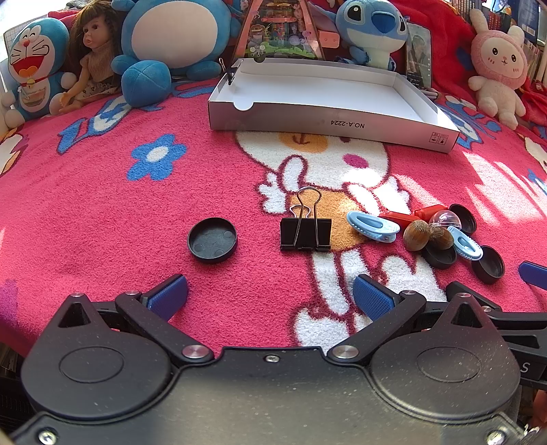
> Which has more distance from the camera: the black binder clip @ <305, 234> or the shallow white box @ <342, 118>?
shallow white box
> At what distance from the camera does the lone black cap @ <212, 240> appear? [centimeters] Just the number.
16.7
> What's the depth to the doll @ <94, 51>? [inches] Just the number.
13.1
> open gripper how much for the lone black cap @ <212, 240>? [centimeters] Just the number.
3.4
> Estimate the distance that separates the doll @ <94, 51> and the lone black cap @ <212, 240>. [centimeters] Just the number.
48.8
